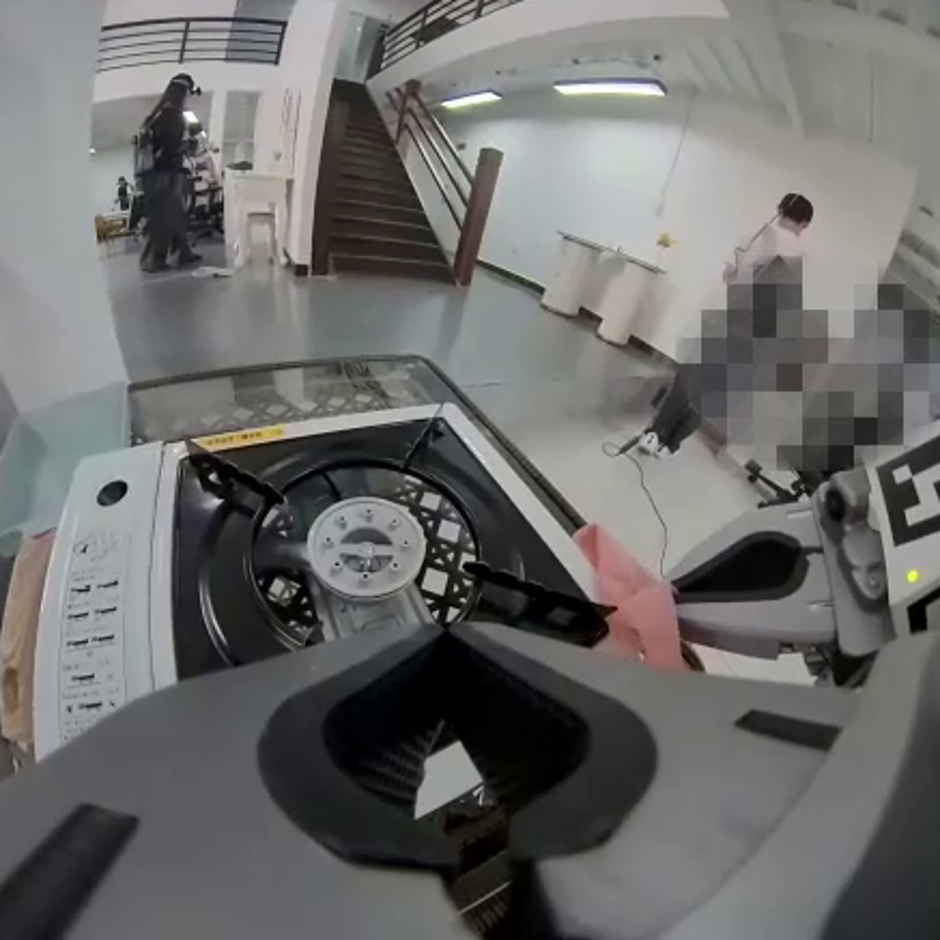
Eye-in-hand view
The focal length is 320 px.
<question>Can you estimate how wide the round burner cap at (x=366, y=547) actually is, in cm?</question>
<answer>6.6 centimeters.</answer>
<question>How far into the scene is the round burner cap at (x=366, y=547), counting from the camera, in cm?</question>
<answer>18.5 centimeters.</answer>
